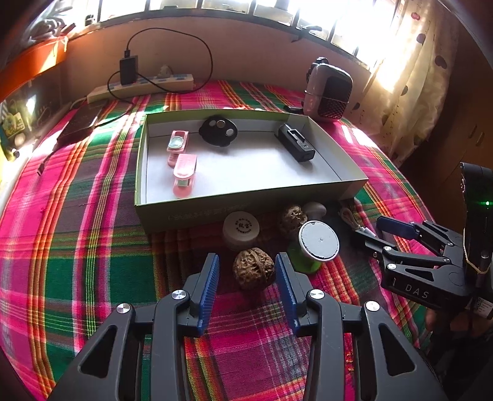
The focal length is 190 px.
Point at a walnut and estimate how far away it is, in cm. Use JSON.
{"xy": [254, 272], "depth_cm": 11.4}
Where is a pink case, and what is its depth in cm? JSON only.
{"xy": [184, 171], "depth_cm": 14.8}
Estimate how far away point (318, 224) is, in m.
0.136
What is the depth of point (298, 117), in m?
0.263
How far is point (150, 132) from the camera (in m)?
0.201
